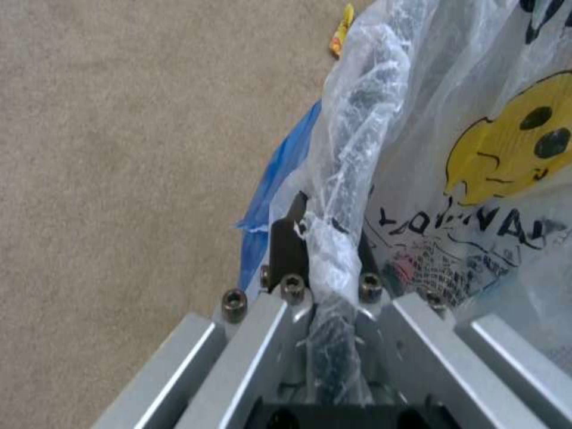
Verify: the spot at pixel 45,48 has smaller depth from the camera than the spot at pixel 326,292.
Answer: No.
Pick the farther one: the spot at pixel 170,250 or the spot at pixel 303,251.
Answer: The spot at pixel 170,250.
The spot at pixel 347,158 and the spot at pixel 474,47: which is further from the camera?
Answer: The spot at pixel 474,47.
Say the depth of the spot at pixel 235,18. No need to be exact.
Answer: 53 centimetres.
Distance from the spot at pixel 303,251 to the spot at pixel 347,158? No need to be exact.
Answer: 3 centimetres.
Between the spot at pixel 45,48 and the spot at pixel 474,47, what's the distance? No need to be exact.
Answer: 55 centimetres.
